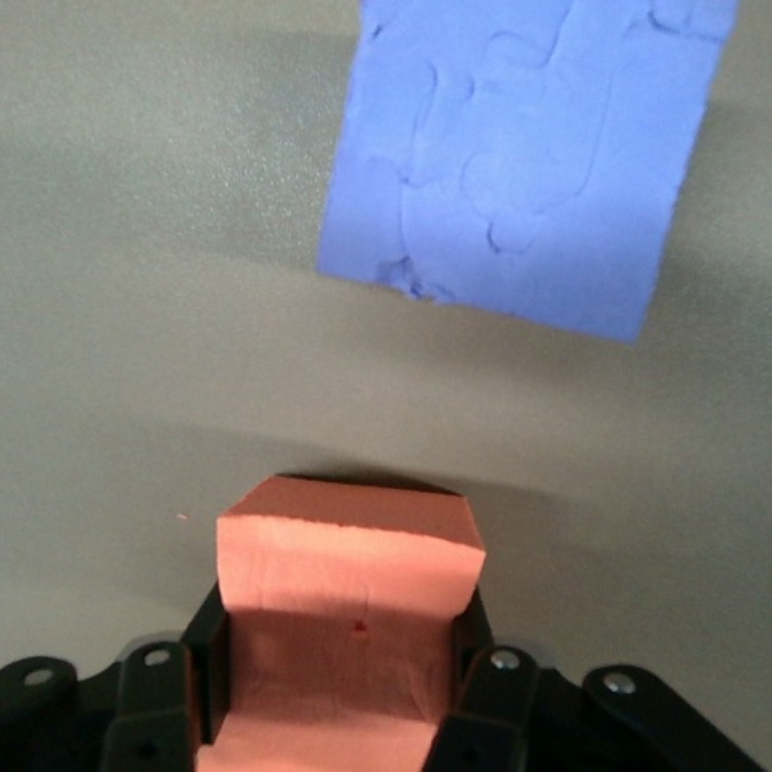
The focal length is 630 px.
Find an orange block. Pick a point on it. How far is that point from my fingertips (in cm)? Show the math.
Where the fingertips would meet: at (347, 628), depth ≈ 16.4 cm
Orange block: at (346, 579), depth ≈ 12.9 cm
Forward = object depth - fingertip depth = 12.9 - 16.4 = -3.5 cm
Right of the fingertips ≈ 0.2 cm
Down from the fingertips ≈ -2.3 cm
Straight-line distance = √(forward² + right² + down²) = √((-3.5)² + 0.2² + (-2.3)²) = 4.2 cm
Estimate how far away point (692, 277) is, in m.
0.162
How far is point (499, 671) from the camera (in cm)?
11.3
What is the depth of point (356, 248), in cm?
11.4
